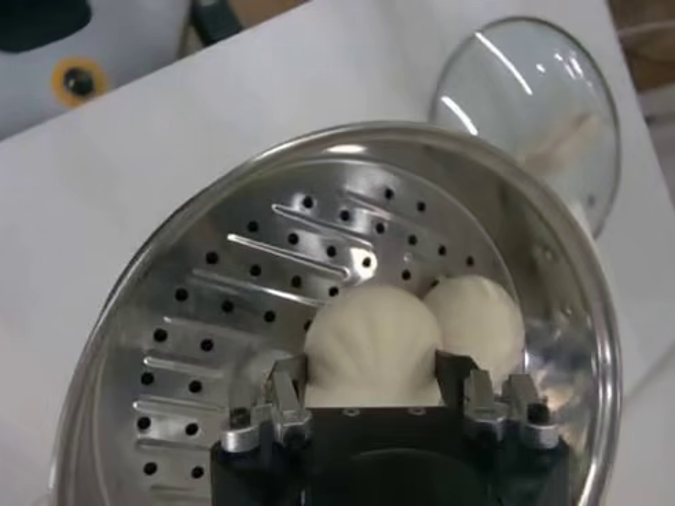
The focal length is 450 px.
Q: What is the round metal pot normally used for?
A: Steaming food
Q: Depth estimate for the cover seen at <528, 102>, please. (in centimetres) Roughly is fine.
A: 51 centimeters.
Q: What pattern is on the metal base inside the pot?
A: It has rows of small round holes alternating with raised ridges.
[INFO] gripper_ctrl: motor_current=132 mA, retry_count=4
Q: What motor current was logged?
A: The logged motor current was 132 mA.
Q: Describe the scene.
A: A gripper reaches into a round, shiny metal steamer holding two pale, rounded buns. The steamer sits on a white surface, with a clear glass lid lying nearby. Part of a grey object with an orange ring shows at the upper left.
